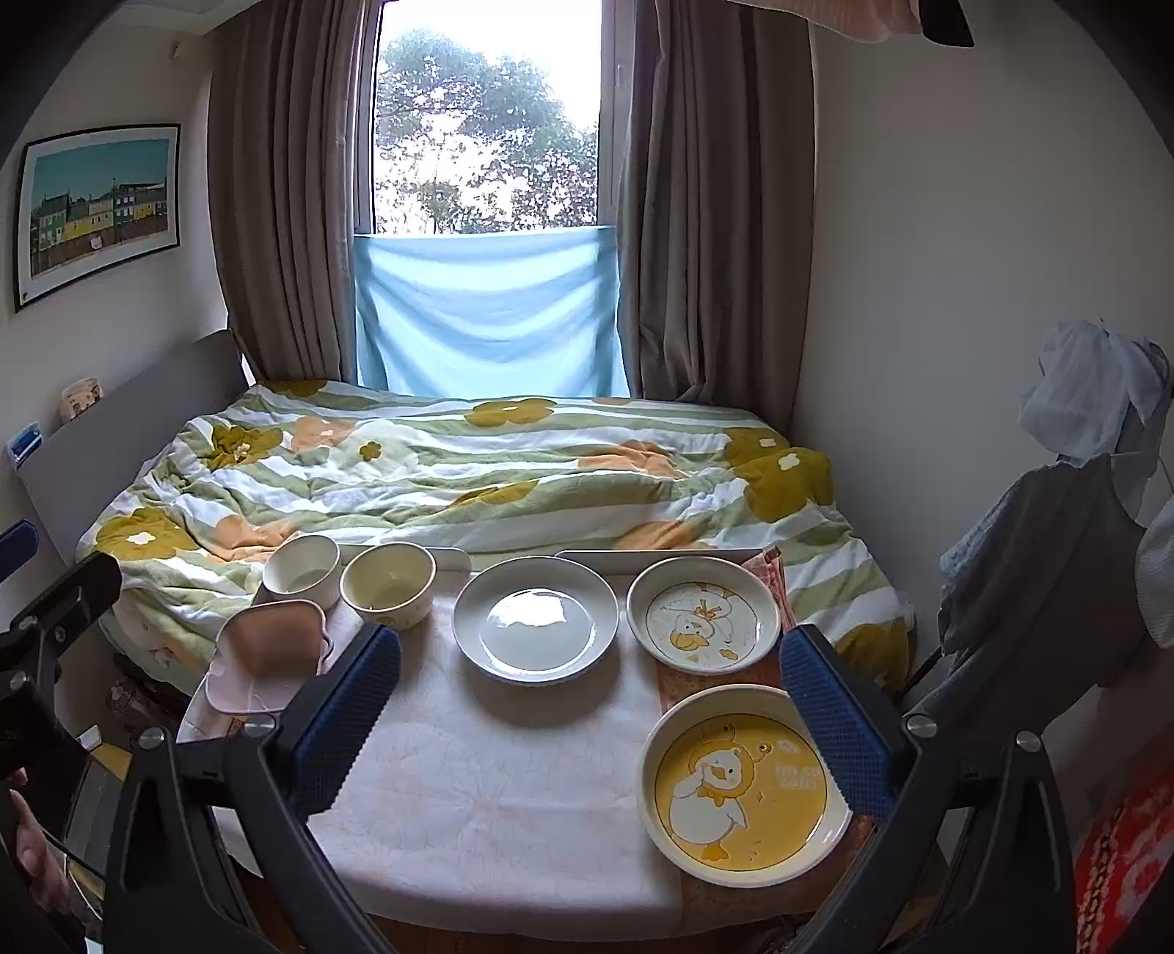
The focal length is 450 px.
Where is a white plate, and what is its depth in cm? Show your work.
Position in the image: (532, 621)
Edge pixels: (453, 620), (617, 620)
Span in the image = 617 - 453 = 164 px
Actual span: about 18.5 cm
Distance from the camera = focal length * actual span / span in the image = 450 * 18.5 / 164 = 50.8 cm
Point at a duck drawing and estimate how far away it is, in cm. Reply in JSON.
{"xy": [706, 809], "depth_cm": 30.5}
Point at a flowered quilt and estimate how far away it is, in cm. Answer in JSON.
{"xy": [356, 465], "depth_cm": 110.4}
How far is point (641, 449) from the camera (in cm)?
118.8
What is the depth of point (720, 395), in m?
1.471
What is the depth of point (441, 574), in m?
0.555
